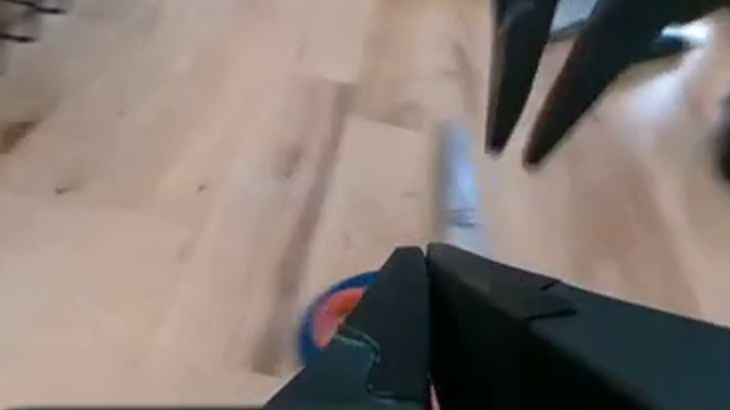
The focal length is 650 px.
What's the camera's distance to the point at x=231, y=263? Answer in a sentence. Answer: Along the camera's viewing axis, the point at x=231, y=263 is 241 mm out.
Range to the point at x=327, y=261? Answer in a sentence. Answer: The distance from the camera to the point at x=327, y=261 is 253 mm.
Ranking the point at x=109, y=351 and the point at x=213, y=283 by distance from the camera, which comes out farther? Answer in a sentence. Answer: Comparing the point at x=109, y=351 with the point at x=213, y=283, the object at greater depth is the point at x=213, y=283.
Pick the nearer of the point at x=27, y=109 and the point at x=509, y=71. Answer in a sentence. Answer: Comparing how far the point at x=27, y=109 and the point at x=509, y=71 are from the camera, the nearer is the point at x=509, y=71.
How far do you reckon the point at x=27, y=109 is from the point at x=213, y=283? Answer in a sentence. Answer: The estimated distance from the point at x=213, y=283 to the point at x=27, y=109 is 131 mm.
Say whether the point at x=469, y=371 is located less than 40 mm from the camera that shot this. (yes/no) Answer: No
